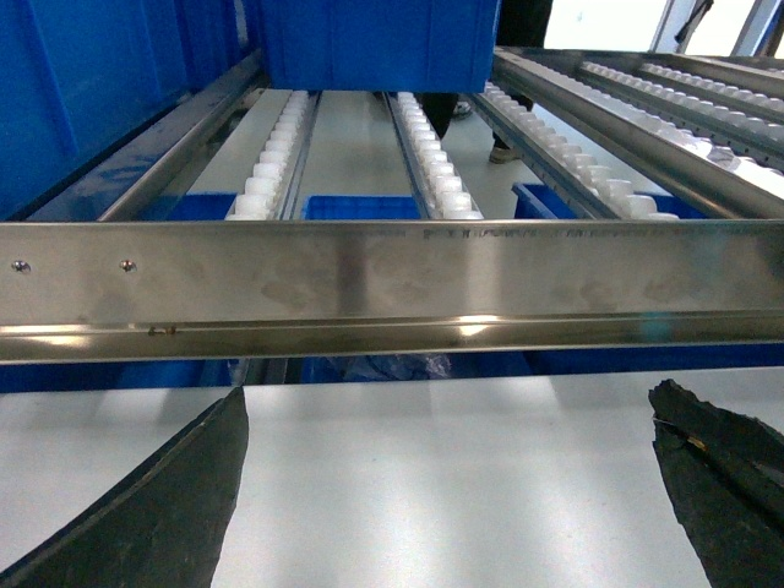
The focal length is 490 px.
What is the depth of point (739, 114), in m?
0.717
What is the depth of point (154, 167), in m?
0.341
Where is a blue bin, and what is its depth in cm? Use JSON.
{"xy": [414, 45], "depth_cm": 69.3}
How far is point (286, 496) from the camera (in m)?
0.334
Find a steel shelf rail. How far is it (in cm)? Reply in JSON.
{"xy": [93, 290], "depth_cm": 27.3}
